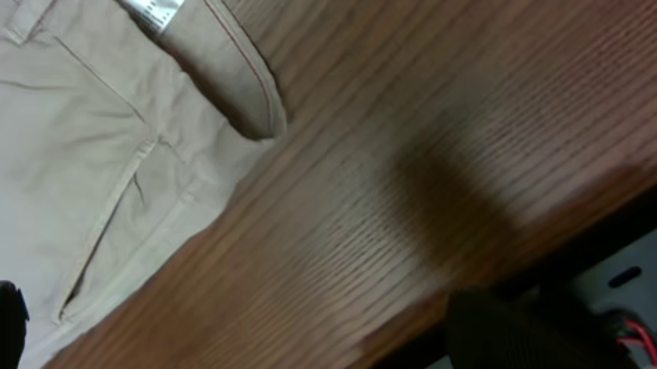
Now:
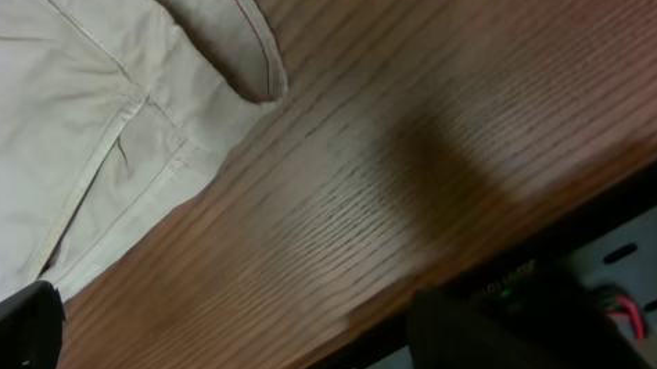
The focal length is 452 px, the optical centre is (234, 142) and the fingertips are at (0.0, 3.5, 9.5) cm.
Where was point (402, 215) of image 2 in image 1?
[407, 242]
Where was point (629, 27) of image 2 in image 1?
[612, 56]
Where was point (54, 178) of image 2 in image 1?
[77, 213]
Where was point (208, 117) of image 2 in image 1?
[214, 154]
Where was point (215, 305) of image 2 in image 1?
[231, 334]
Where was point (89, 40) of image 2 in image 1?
[107, 88]
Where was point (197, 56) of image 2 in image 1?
[202, 99]
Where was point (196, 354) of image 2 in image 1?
out of view
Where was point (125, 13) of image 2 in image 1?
[138, 63]
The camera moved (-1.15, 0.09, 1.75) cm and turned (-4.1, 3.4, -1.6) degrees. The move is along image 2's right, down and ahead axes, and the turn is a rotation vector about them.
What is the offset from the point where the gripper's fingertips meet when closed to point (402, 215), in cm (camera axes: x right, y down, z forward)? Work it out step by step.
Match in image 1: (407, 242)
Lens distortion: small
Corrected for the turn = (407, 242) rotated by (4.1, -3.4, 1.6) degrees = (373, 211)
Parallax in x = 373 - 402 = -29 px
Pixels from centre = 373 - 234 = 139 px
Depth = (focal length * move right - pixels from centre * move ahead) / parallax = (452 * (-1.15) - 139 * 1.75) / (-29) = (-519.8 - 243.25) / (-29) = -763.05 / (-29) = 26.3 cm
Right of the camera = (x - centre x) * depth / focal length = (402 - 234) * 26.3 / 452 = 9.8 cm
Down from the camera = (y - centre y) * depth / focal length = (215 - 142) * 26.3 / 452 = 4.2 cm
Offset = (right, down, depth) - fingertips = (9.8, 4.2, 26.3) - (0.0, 3.5, 9.5) = (9.8, 0.7, 16.8) cm
If I closed now, would that point be between the fingertips? no
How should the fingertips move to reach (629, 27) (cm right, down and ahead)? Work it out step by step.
Match in image 1: (612, 56)
Lens distortion: small
Corrected for the turn = (612, 56) rotated by (4.1, -3.4, 1.6) degrees = (576, 37)
Parallax in x = 576 - 629 = -53 px
Pixels from centre = 576 - 234 = 342 px
Depth = (focal length * move right - pixels from centre * move ahead) / parallax = (452 * (-1.15) - 342 * 1.75) / (-53) = (-519.8 - 598.5) / (-53) = -1118.3 / (-53) = 21.1 cm
Right of the camera ~ 18.7 cm
Down from the camera ~ -5.5 cm
Offset = (right, down, depth) - fingertips = (18.7, -5.5, 21.1) - (0.0, 3.5, 9.5) = (18.7, -9.0, 11.6) cm
If I closed now, would that point be between the fingertips? no
